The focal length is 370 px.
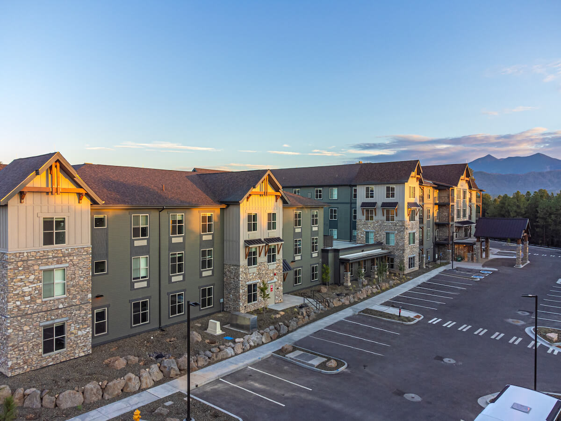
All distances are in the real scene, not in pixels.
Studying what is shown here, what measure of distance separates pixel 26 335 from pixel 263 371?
13106 millimetres

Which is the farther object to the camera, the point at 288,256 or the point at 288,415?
the point at 288,256

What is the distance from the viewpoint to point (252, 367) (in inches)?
874

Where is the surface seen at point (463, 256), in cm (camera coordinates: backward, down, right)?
(-6156, 754, 3029)

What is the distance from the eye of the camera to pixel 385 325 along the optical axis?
3000 cm

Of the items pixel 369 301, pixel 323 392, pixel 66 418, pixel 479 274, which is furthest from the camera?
pixel 479 274

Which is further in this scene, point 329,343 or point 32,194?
point 329,343

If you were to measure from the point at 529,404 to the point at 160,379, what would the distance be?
1724cm

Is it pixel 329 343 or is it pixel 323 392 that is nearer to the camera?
pixel 323 392

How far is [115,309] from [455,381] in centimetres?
2138

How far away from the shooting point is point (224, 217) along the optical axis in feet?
107

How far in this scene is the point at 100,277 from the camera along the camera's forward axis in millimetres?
24281

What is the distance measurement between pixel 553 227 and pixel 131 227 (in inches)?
3424

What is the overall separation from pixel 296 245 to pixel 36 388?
26210 mm

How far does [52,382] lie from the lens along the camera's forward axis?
756 inches

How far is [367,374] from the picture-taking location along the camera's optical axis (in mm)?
21422

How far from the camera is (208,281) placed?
31234 millimetres

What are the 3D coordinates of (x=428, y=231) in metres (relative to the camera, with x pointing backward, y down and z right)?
(-58.84, 3.36, 23.48)

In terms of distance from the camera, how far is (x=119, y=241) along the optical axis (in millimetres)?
25312

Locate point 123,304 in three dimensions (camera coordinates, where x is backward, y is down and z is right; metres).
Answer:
(-25.42, 6.44, -10.75)

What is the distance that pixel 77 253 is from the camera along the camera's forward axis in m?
22.4

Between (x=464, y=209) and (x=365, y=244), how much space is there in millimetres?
29932

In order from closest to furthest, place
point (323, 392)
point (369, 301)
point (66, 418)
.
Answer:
1. point (66, 418)
2. point (323, 392)
3. point (369, 301)
